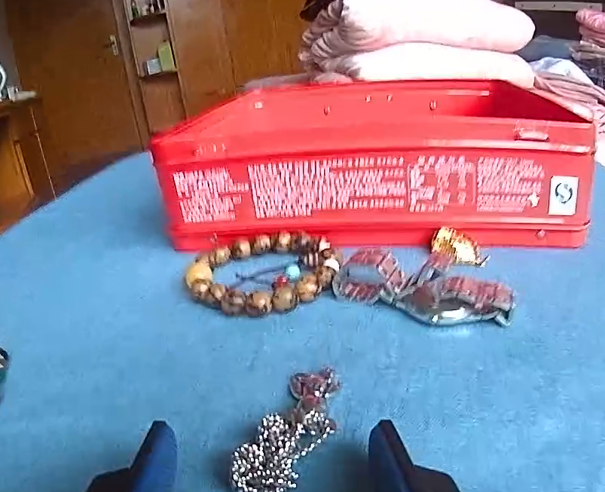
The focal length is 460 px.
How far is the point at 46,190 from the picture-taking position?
2.058m

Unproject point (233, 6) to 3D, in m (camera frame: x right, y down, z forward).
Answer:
(-0.476, -1.823, 3.133)

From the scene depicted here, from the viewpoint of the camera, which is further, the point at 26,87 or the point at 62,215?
the point at 26,87

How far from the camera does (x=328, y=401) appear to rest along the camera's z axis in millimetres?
143

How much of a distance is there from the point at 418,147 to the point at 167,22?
11.339 feet

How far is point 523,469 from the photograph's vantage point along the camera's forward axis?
108mm

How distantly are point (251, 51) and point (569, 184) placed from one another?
3462 millimetres

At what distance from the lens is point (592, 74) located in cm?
149.4

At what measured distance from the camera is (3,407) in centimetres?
15.4

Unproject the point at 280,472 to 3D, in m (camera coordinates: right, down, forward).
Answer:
(-0.005, 0.060, 0.113)

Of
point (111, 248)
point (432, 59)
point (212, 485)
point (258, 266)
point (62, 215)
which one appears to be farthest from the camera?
point (432, 59)

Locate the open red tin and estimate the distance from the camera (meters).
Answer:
(377, 179), 0.229 meters

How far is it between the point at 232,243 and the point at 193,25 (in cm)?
337.7

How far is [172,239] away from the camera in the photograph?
0.882 feet

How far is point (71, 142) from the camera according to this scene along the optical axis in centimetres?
358.0

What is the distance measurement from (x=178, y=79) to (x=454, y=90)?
322.1cm

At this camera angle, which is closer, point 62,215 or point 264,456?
point 264,456

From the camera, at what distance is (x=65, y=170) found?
3.459m

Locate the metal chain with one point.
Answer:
(276, 473)
